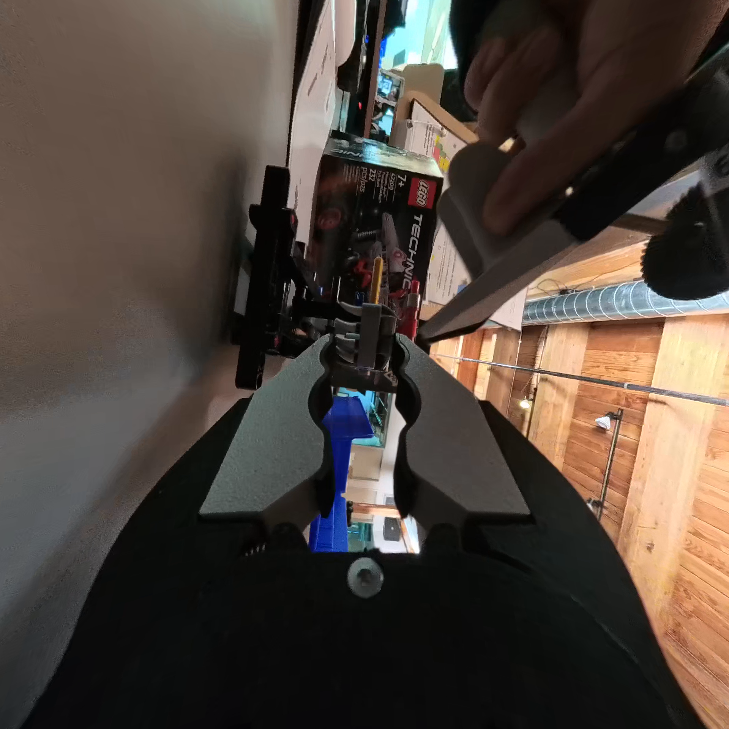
<question>is the camera less than 50 millimetres away from the spot at pixel [499, 210]
(Y/N)</question>
<answer>N</answer>
<question>Is the spot at pixel [656, 445] more than 1000 millimetres from where the picture was taken? (Y/N)</question>
<answer>Y</answer>
<question>How much farther from the viewer is the spot at pixel [335, 189] than the spot at pixel [565, 175]?</question>
<answer>around 237 millimetres</answer>
<question>How far is the spot at pixel [365, 213] from where the picture was taken?</question>
<answer>around 350 millimetres</answer>
